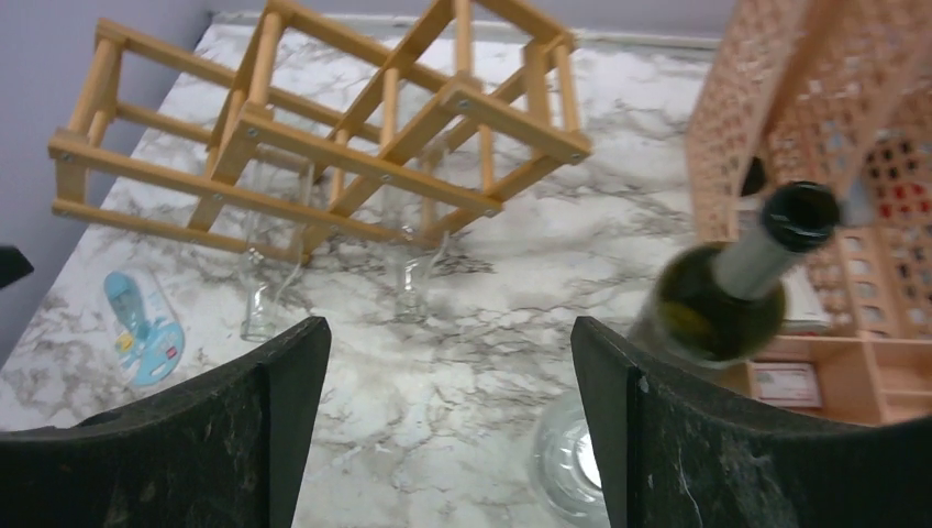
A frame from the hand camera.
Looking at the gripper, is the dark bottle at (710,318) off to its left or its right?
Right.
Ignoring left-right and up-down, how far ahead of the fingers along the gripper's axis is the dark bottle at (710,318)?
2.5 inches.
